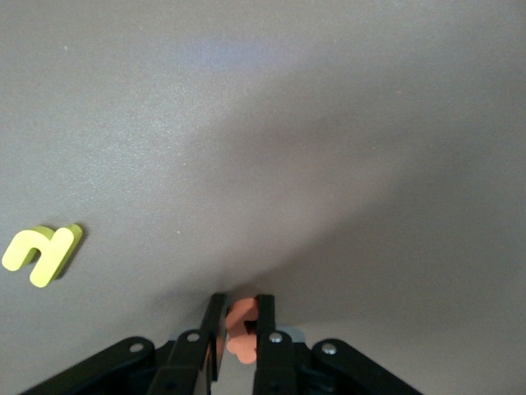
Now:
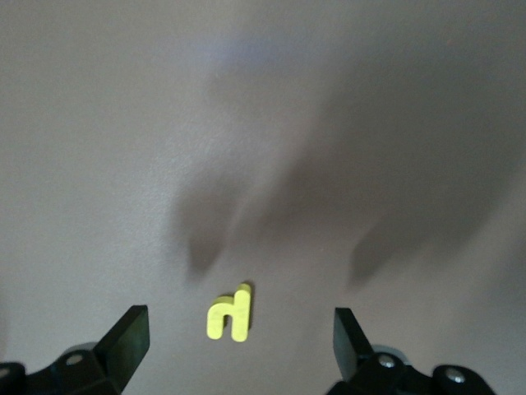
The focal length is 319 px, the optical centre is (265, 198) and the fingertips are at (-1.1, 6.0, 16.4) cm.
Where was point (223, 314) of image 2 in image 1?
[33, 246]
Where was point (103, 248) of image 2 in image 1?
out of view
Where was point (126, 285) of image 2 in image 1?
out of view
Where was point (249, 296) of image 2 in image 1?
[73, 240]
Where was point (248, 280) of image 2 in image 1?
[85, 223]
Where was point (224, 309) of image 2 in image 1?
[37, 240]
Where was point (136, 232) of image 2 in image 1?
out of view
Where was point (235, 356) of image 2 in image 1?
[23, 302]
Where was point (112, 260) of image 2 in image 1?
out of view
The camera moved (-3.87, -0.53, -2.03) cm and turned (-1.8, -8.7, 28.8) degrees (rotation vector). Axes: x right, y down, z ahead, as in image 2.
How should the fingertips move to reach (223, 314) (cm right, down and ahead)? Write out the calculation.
In image 1: (33, 246)
Lens distortion: small
With the camera's turn undone = (33, 246) rotated by (1.8, 8.7, -28.8) degrees = (143, 318)
Parallax in x = 143 − 223 = -80 px
Pixels from centre = 143 − 265 = -122 px
Depth = (focal length × move right − pixels from centre × move ahead) ÷ parallax = (319 × (-3.87) − (-122) × (-2.03)) ÷ (-80) = (-1234.53 − 247.66) ÷ (-80) = -1482.19 ÷ (-80) = 18.5 cm
Right of the camera = (x − centre x) × depth ÷ focal length = (223 − 265) × 18.5 ÷ 319 = -2.4 cm
Down from the camera = (y − centre y) × depth ÷ focal length = (314 − 198) × 18.5 ÷ 319 = 6.7 cm
From the fingertips = (right, down, depth) − fingertips = (-2.4, 6.7, 18.5) − (-1.1, 6.0, 16.4) = (-1.3, 0.7, 2.1) cm
Between the fingers? no
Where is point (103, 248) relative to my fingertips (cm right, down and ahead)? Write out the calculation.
In image 1: out of view, so can't triangulate
Depth ≈ 18.2 cm
Right of the camera = (x − centre x) × depth ÷ focal length = (103 − 265) × 18.2 ÷ 319 = -9.2 cm
Down from the camera = (y − centre y) × depth ÷ focal length = (248 − 198) × 18.2 ÷ 319 = 2.9 cm
From the fingertips = (right, down, depth) − fingertips = (-9.2, 2.9, 18.2) − (-1.1, 6.0, 16.4) = (-8.1, -3.1, 1.8) cm
Between the fingers? no
